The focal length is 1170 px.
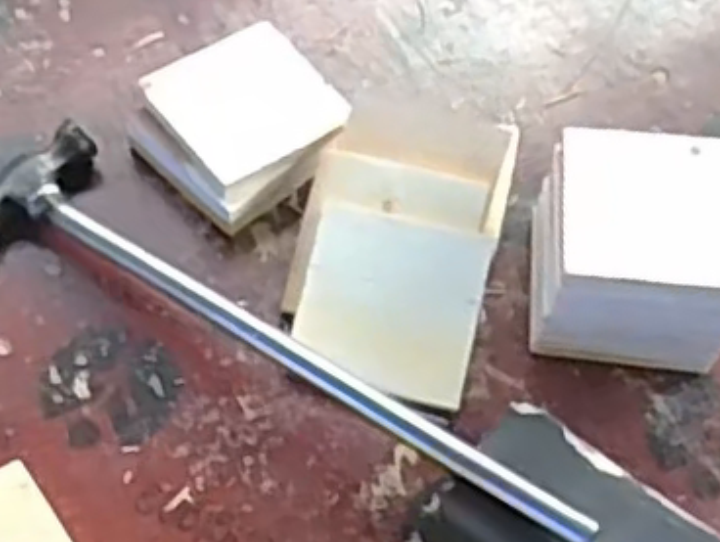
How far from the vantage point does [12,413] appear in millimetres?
567

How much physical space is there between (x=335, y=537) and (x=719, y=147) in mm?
264

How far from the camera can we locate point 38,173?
62.6 centimetres

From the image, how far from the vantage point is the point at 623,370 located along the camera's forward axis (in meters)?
0.603

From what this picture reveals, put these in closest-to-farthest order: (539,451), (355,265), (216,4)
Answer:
(539,451) < (355,265) < (216,4)

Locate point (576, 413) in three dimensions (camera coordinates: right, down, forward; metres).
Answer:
(0.107, 0.071, 0.589)

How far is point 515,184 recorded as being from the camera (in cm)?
66.1

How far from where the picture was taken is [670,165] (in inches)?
22.76

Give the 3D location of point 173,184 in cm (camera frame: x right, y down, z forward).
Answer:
(-10.5, -4.8, 65.2)

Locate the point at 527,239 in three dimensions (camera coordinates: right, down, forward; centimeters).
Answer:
(9.0, -1.7, 64.0)

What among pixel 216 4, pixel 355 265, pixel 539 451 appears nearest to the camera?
pixel 539 451

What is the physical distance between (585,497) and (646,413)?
83mm

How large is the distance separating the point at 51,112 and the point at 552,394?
1.075 ft

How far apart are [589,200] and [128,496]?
26.0cm

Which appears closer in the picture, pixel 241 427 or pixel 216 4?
pixel 241 427

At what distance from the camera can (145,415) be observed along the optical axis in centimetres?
57.2

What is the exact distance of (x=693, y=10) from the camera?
2.424 feet

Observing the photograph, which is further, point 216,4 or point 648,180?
point 216,4

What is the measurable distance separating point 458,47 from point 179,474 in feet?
1.047

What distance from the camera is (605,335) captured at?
58.2 cm

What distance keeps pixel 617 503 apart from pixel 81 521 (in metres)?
0.244

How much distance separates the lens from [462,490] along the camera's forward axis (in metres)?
0.522

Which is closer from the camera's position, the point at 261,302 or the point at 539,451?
the point at 539,451
